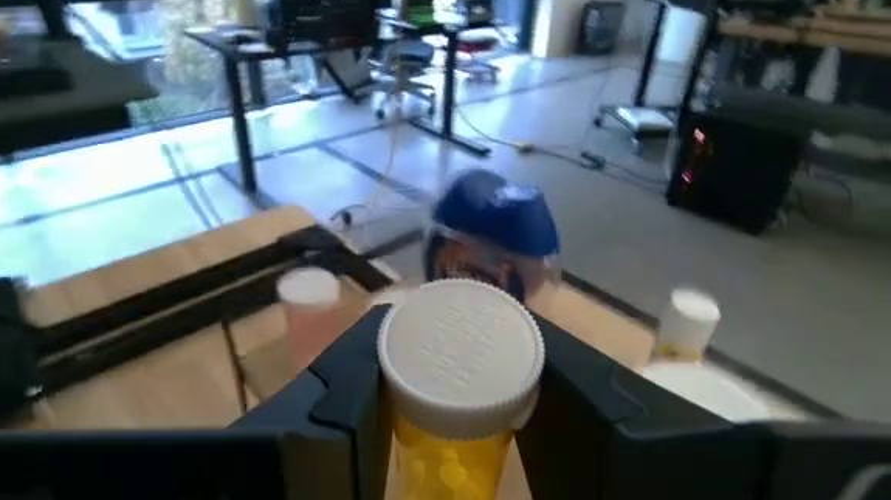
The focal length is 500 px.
<question>Which way does the blue-lidded jar need to move relative to the camera to reach the white cap at 459,336, farther or closer?</question>
<answer>Closer.</answer>
<question>Is the white cap at 459,336 wider than a width of 1 cm?</question>
<answer>Yep.</answer>
<question>Considering only the image's vertical axis, to reach the white cap at 459,336, which way does the blue-lidded jar need to move?</question>
<answer>Down.</answer>
